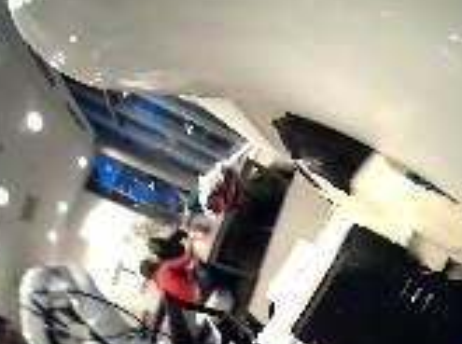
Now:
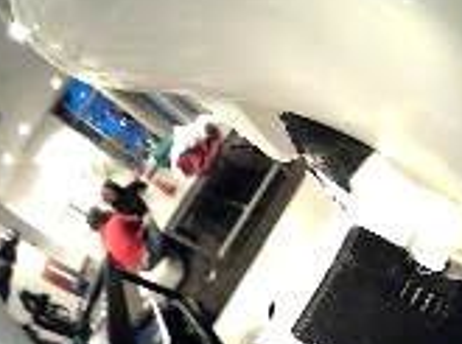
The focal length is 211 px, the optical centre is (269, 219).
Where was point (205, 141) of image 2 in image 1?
[224, 181]
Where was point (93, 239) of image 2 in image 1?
[149, 289]
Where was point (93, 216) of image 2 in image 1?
[144, 267]
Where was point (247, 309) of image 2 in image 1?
[267, 287]
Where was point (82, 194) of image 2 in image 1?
[130, 257]
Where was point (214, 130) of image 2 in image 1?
[229, 171]
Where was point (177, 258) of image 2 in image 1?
[226, 288]
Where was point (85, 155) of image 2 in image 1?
[125, 221]
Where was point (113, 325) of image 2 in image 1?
[175, 330]
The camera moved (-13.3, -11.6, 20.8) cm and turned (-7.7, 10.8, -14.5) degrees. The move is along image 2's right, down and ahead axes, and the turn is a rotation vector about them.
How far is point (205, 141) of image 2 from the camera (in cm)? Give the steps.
Same point in image 1: (224, 181)
Lens distortion: too large to triangulate
Depth by eye ≈ 143.4 cm
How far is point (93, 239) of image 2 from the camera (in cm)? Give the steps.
Same point in image 1: (149, 289)
Lens distortion: too large to triangulate
Depth by eye ≈ 414.7 cm
